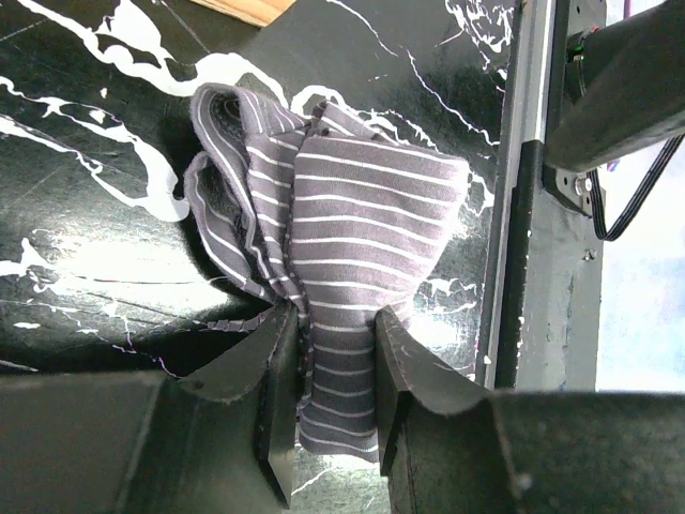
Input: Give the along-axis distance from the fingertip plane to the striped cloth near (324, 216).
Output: 0.9 centimeters
